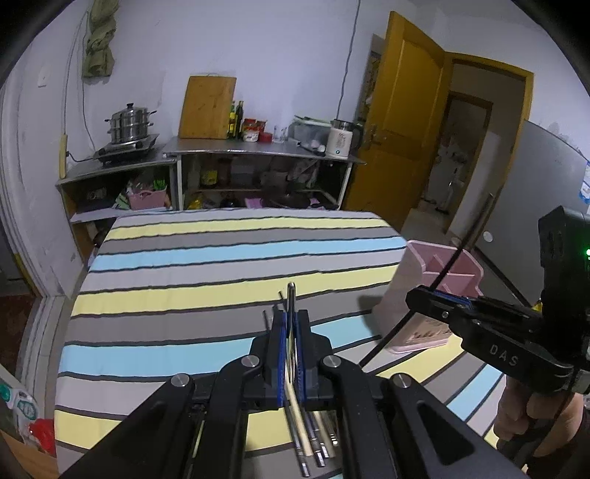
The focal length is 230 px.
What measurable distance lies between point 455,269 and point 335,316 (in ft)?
0.765

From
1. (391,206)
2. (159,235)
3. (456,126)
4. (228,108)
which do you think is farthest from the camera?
(456,126)

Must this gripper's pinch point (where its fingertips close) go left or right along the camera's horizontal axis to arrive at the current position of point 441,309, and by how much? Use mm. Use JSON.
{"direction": "right", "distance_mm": 109}

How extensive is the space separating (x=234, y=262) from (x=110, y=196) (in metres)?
1.131

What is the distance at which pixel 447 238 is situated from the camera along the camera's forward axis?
247.3cm

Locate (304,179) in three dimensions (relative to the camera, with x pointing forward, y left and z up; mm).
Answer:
(1566, -90, 563)

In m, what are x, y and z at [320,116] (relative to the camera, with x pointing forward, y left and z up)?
(1.458, -0.216, 1.065)

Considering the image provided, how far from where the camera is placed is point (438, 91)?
1.180m

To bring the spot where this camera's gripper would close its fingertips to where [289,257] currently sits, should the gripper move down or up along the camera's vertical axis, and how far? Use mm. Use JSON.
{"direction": "up", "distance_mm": 36}

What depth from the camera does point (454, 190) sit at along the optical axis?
3101mm

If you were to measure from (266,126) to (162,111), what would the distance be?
73.9cm

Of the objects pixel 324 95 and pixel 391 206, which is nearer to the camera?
pixel 324 95

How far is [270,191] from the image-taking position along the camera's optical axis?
4.811 feet

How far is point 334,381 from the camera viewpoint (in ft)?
0.237

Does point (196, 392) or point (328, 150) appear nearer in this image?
point (196, 392)

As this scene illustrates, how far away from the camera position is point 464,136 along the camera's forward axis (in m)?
2.424

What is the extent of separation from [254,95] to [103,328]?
5.066ft

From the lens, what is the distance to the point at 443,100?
4.074ft

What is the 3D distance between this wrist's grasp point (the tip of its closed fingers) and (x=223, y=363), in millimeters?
173

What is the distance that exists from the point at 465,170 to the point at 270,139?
3.528 meters

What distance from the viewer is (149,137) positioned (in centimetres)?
92.2

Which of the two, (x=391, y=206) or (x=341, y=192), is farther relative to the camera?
(x=391, y=206)

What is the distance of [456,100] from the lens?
6.559 feet

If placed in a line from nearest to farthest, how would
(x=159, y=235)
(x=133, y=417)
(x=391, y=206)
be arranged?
1. (x=133, y=417)
2. (x=159, y=235)
3. (x=391, y=206)

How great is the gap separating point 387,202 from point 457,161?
2.670 meters

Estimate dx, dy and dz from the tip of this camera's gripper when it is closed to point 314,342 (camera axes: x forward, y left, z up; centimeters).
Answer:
(-3.5, -1.0, -0.3)

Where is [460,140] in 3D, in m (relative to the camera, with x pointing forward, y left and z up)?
(2.578, -2.771, 1.922)
